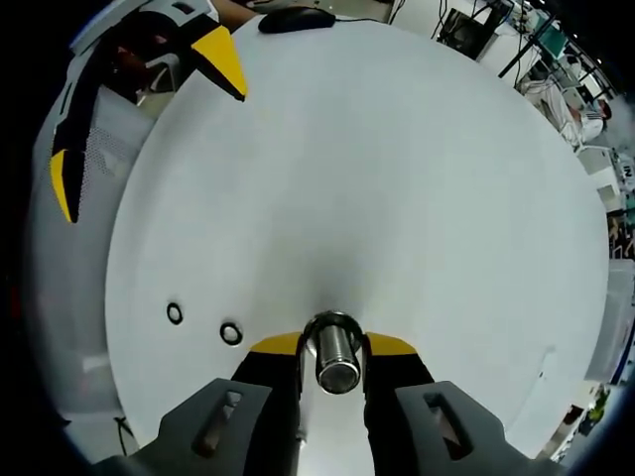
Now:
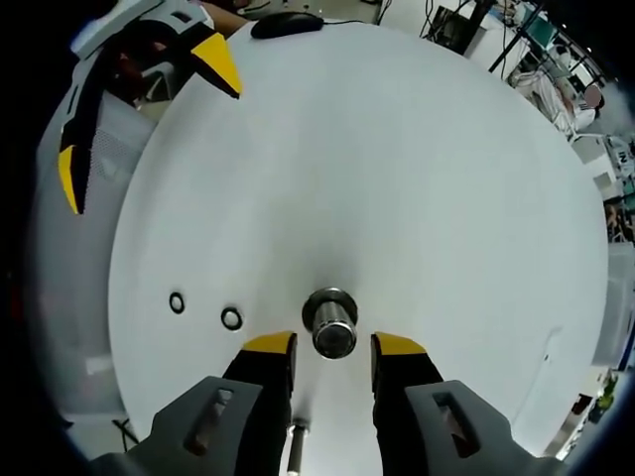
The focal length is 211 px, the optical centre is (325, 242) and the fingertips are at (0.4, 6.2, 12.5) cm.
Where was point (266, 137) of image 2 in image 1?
[271, 141]
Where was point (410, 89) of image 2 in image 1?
[421, 94]
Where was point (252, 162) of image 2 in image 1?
[255, 168]
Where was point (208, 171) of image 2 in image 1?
[208, 176]
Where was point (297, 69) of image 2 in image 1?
[306, 68]
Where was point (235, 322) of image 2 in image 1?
[235, 337]
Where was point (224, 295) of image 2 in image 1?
[223, 307]
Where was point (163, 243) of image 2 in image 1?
[160, 249]
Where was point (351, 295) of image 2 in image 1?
[355, 317]
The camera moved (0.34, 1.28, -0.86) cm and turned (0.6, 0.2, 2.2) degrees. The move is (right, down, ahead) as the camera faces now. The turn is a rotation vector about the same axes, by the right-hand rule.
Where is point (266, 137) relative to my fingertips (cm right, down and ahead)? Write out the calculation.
Match in image 1: (271, 141)
Lens distortion: too large to triangulate
Depth by eye ~ 16.1 cm
Right of the camera ~ -5.1 cm
Down from the camera ~ -9.1 cm
From the fingertips = (right, down, depth) - fingertips = (-5.1, -9.1, 16.1) - (0.4, 6.2, 12.5) = (-5.5, -15.3, 3.6) cm
Would the fingertips close on that exact spot? no
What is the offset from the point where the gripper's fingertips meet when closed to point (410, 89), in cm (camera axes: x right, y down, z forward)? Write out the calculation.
Match in image 1: (421, 94)
Lens distortion: too large to triangulate
Depth by eye ~ 17.4 cm
Right of the camera ~ 9.4 cm
Down from the camera ~ -17.0 cm
From the fingertips = (right, down, depth) - fingertips = (9.4, -17.0, 17.4) - (0.4, 6.2, 12.5) = (9.0, -23.2, 4.9) cm
Would the fingertips close on that exact spot? no
